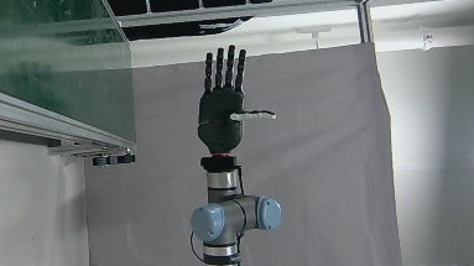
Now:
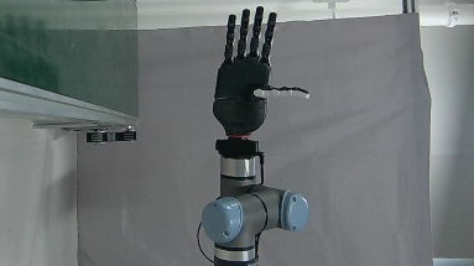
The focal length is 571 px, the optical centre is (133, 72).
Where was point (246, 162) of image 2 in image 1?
[228, 175]
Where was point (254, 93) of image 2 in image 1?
[230, 117]
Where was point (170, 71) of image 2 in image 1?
[162, 102]
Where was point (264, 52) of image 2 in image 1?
[237, 82]
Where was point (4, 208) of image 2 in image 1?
[28, 219]
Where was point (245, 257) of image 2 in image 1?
[229, 252]
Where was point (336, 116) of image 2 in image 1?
[308, 135]
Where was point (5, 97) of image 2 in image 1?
[43, 118]
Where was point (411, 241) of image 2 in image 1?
[381, 241]
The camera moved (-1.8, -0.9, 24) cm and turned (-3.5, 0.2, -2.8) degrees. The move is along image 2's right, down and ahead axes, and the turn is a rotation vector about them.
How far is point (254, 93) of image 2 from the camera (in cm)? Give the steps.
Same point in image 1: (230, 117)
Lens distortion: small
Without the rotation = (230, 117) rotated by (3.5, -0.2, 2.8) degrees = (226, 87)
Shift in x = 226 - 254 = -28 px
Pixels from centre = 226 - 133 = 93 px
Depth = (focal length * move right - pixels from centre * move ahead) / shift = (571 * (-1.8) - 93 * 24) / (-28) = (-1027.8 - 2232) / (-28) = -3259.8 / (-28) = 116.4 cm
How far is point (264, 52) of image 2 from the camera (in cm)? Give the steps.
Same point in image 1: (237, 82)
Lens distortion: small
Without the rotation = (237, 82) rotated by (3.5, -0.2, 2.8) degrees = (235, 52)
Shift in x = 235 - 264 = -29 px
Pixels from centre = 235 - 133 = 102 px
Depth = (focal length * move right - pixels from centre * move ahead) / shift = (571 * (-1.8) - 102 * 24) / (-29) = (-1027.8 - 2448) / (-29) = -3475.8 / (-29) = 119.9 cm
